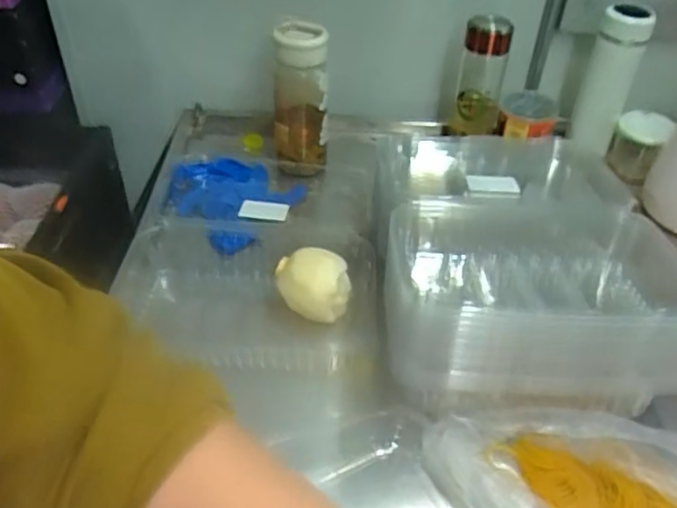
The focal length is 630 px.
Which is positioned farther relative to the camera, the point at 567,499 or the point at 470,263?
the point at 470,263

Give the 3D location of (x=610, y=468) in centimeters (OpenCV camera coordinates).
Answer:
(23.7, 18.7, 54.5)

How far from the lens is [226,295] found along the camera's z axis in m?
0.76

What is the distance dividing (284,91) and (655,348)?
579mm

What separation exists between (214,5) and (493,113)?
17.22 inches

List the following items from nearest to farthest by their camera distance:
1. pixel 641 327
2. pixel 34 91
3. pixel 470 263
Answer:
pixel 641 327, pixel 470 263, pixel 34 91

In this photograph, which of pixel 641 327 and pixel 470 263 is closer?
pixel 641 327

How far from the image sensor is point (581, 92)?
89.8cm

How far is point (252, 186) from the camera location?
2.900 feet

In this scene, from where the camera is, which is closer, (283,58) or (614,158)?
(283,58)

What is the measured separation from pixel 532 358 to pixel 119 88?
85.9 centimetres

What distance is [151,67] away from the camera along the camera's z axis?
104.0 cm

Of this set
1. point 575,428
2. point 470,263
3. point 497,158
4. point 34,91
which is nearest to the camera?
point 575,428

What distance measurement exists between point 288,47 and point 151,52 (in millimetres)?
329

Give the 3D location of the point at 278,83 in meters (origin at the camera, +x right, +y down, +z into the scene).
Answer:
(-0.080, -0.230, 0.856)

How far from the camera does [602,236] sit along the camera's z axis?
67.9cm

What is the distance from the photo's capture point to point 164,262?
74.4cm

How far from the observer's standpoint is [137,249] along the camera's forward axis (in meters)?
0.74

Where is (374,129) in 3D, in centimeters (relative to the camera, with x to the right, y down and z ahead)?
(5.7, -19.8, 100.1)

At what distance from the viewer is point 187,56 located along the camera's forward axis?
1.01 meters

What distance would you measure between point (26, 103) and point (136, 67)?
0.621ft

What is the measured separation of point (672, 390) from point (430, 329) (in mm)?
231

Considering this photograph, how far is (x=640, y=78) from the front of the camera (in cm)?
96.4
